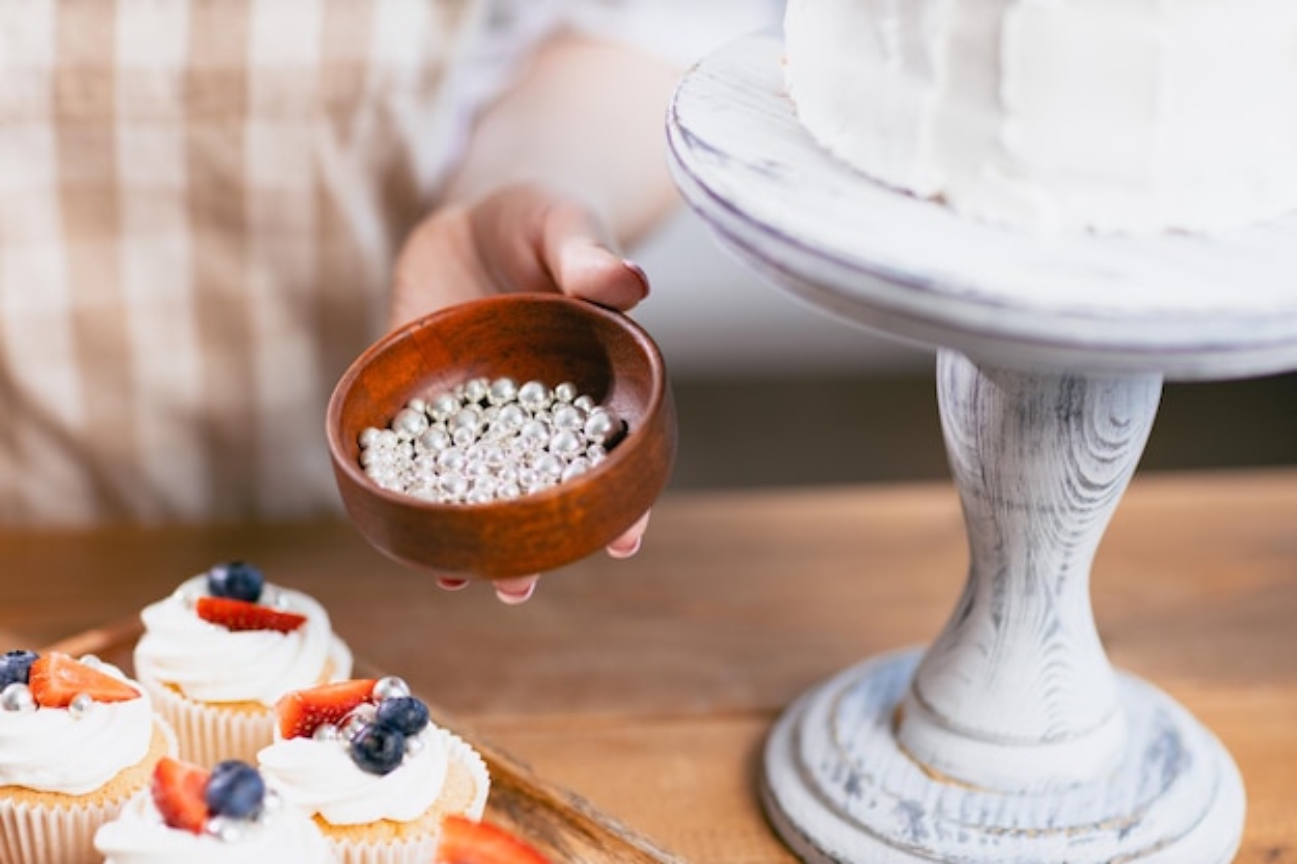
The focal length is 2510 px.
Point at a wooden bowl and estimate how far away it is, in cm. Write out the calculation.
Pixel: (519, 357)
Edges: (336, 473), (668, 394)
Span in pixels = √((668 − 336)² + (473 − 394)²) = 341 px
Physical span ≈ 9.2 cm
Depth = focal length × physical span ÷ span in pixels = 2510 × 9.2 ÷ 341 = 67.7 cm
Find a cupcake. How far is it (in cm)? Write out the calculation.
Pixel: (233, 657)
Edges: (158, 707), (318, 603)
Span in pixels = √((318 − 158)² + (707 − 603)²) = 191 px
Physical span ≈ 5.8 cm
Depth = focal length × physical span ÷ span in pixels = 2510 × 5.8 ÷ 191 = 76.2 cm
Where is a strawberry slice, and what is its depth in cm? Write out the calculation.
Pixel: (247, 614)
Edges: (195, 608), (305, 622)
Span in pixels = √((305 − 195)² + (622 − 608)²) = 111 px
Physical span ≈ 3.4 cm
Depth = focal length × physical span ÷ span in pixels = 2510 × 3.4 ÷ 111 = 76.9 cm
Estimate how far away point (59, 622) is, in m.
0.847
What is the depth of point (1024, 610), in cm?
72.9
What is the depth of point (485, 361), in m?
0.708
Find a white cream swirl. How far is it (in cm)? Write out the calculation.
Pixel: (237, 651)
Edges: (137, 645), (351, 655)
Span in pixels = √((351 − 137)² + (655 − 645)²) = 214 px
Physical span ≈ 6.5 cm
Depth = focal length × physical span ÷ span in pixels = 2510 × 6.5 ÷ 214 = 76.2 cm
